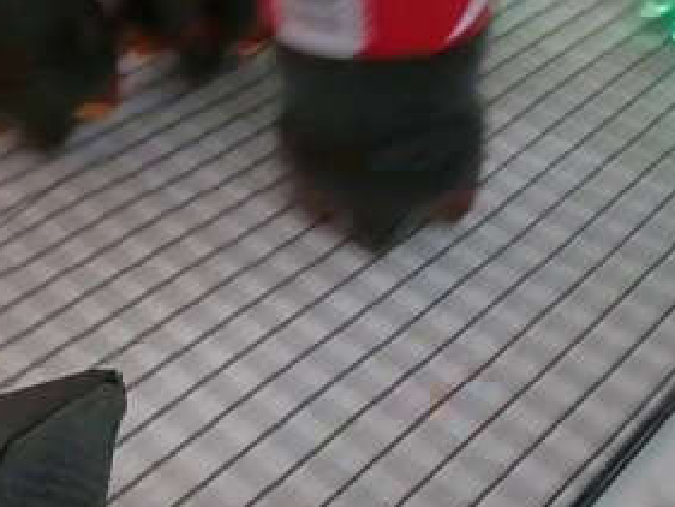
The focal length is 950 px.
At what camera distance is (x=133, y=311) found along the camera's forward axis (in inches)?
10.37

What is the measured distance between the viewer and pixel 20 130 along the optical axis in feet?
1.02

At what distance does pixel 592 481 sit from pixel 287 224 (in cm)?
12.1

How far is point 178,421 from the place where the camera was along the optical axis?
0.23 m

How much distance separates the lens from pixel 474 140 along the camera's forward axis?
0.27m

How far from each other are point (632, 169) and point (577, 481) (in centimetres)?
12.3

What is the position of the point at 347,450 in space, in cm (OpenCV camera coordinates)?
(0.2, 4.7, 22.4)

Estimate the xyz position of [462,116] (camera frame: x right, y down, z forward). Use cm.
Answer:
(3.3, -3.6, 25.5)

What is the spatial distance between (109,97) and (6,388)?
119 millimetres

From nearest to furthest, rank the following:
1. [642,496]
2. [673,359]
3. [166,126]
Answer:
[642,496] → [673,359] → [166,126]

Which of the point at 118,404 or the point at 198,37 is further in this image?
the point at 198,37

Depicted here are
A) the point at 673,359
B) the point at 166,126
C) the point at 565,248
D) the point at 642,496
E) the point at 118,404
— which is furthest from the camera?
the point at 166,126

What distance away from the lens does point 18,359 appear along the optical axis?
25.2 centimetres

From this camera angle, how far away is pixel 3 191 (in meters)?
0.31

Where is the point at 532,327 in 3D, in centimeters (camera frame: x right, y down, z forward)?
(5.1, 2.0, 25.0)

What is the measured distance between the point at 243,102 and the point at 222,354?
119 millimetres

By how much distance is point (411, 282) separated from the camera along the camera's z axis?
0.27 m

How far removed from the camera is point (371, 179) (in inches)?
10.06

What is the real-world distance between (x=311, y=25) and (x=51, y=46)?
103 mm

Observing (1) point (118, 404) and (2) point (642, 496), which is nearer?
(1) point (118, 404)

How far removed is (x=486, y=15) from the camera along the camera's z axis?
243 millimetres

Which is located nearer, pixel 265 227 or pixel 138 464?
pixel 138 464

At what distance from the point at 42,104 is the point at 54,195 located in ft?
0.10
